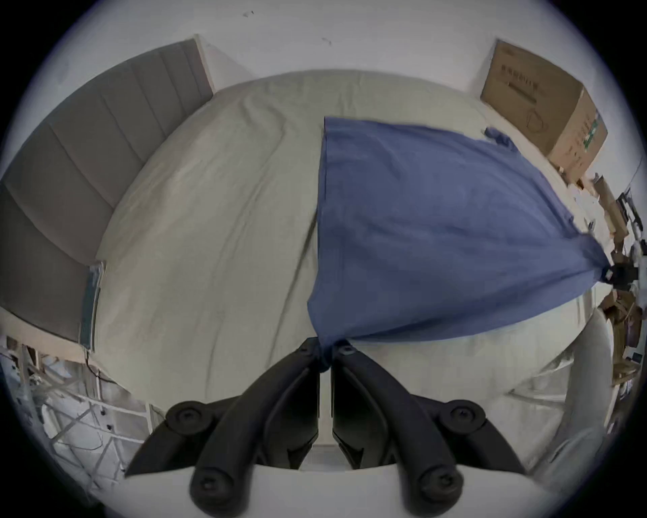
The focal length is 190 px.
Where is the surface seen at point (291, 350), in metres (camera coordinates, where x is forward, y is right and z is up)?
(0.148, -0.027, -0.076)

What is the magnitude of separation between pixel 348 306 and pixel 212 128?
0.51 m

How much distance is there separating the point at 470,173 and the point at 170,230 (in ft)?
1.55

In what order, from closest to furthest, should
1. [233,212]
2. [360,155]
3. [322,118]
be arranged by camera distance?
[233,212] → [360,155] → [322,118]

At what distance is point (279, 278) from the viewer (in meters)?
0.18

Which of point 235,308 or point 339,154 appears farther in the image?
point 339,154

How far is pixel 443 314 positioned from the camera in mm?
145

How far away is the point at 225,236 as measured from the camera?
0.665 feet

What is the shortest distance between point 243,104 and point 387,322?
25.45 inches

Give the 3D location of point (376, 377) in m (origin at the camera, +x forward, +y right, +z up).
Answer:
(0.067, 0.022, -0.048)

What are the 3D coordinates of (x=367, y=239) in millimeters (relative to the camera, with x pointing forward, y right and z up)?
(188, 44, 20)

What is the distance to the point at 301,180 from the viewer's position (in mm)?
235

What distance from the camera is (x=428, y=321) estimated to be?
0.479ft

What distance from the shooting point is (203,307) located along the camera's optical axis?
0.548ft

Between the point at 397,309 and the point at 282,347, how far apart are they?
103mm

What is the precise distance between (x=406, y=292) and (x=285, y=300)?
10.8cm

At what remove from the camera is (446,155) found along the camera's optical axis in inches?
10.05

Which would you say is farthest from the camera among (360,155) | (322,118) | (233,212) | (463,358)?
(322,118)

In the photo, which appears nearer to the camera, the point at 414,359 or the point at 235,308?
the point at 414,359

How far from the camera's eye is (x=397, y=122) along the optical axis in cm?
31.2

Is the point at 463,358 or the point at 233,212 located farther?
the point at 233,212

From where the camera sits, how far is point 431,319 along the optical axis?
146mm

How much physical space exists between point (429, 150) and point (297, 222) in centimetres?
25.9
